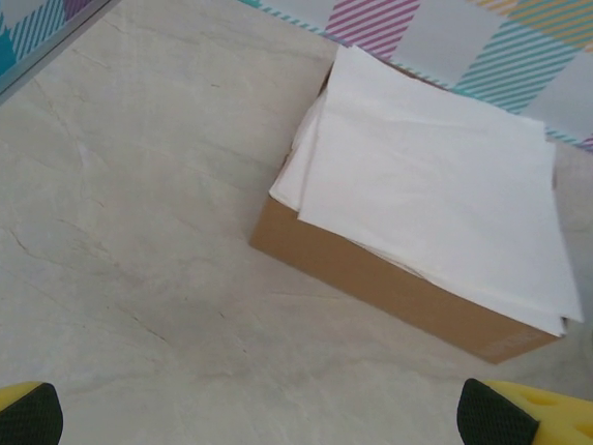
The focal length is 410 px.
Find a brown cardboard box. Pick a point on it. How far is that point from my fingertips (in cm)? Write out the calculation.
Where the fingertips would meet: pixel (259, 403), depth ≈ 9.3 cm
Brown cardboard box: pixel (318, 253), depth ≈ 27.2 cm
Forward = object depth - fingertip depth = 27.2 - 9.3 = 17.9 cm
Right of the fingertips ≈ 4.1 cm
Down from the fingertips ≈ -3.3 cm
Total distance = √(forward² + right² + down²) = √(17.9² + 4.1² + (-3.3)²) = 18.7 cm
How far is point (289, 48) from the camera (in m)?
0.442
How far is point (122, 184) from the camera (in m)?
0.302
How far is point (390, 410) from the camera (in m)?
0.261
